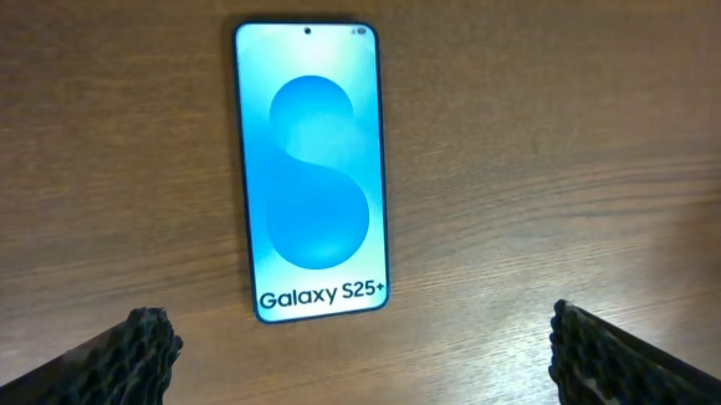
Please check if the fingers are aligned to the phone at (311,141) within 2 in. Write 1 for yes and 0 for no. 1
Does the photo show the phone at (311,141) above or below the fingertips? above
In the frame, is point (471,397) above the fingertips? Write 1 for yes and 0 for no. 0
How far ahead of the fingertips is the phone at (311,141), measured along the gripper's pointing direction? about 131 mm
